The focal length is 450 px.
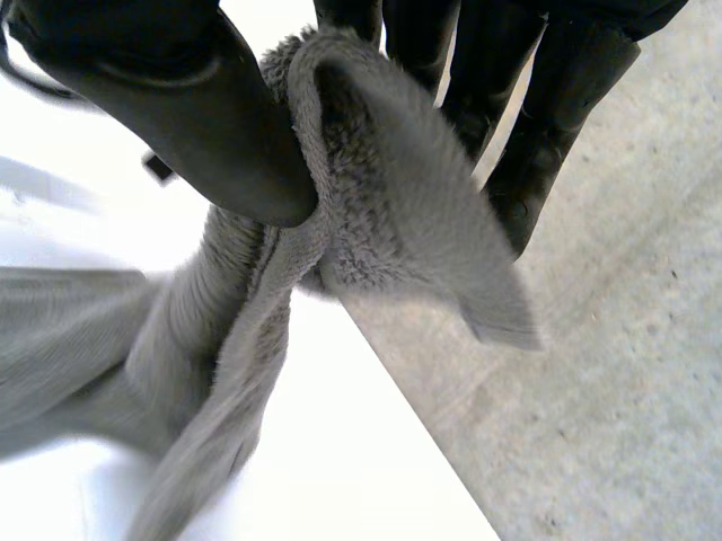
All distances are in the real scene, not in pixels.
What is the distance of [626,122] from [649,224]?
171 millimetres

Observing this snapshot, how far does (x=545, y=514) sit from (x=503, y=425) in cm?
12.5

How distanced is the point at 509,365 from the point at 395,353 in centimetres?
21.0

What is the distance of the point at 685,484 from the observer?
52.5 cm

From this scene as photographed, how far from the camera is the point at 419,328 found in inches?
31.43

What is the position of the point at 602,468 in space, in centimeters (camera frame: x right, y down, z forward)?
(32.3, 26.5, 57.8)

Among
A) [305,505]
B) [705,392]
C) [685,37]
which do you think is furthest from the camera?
[685,37]

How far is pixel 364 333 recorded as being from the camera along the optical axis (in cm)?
86.7

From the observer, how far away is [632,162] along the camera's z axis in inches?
25.70

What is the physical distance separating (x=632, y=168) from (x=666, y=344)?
10.19 inches

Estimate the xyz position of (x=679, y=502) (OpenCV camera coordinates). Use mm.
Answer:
(384, 280, 524)

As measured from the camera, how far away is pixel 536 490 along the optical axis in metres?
0.618

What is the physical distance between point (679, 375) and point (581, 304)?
0.478ft

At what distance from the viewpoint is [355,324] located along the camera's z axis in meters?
0.884

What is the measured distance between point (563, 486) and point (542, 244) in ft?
1.153

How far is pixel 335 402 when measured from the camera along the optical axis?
60.7cm

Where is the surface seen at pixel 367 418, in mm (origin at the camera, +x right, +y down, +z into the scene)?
(14, 217, 634)

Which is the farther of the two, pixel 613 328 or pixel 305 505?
pixel 613 328

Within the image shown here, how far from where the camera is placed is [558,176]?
715 mm

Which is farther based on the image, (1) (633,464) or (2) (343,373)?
(2) (343,373)

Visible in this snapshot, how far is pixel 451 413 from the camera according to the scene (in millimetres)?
722

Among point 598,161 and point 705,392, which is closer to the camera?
point 705,392

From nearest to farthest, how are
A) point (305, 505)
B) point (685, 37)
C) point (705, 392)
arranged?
1. point (305, 505)
2. point (705, 392)
3. point (685, 37)
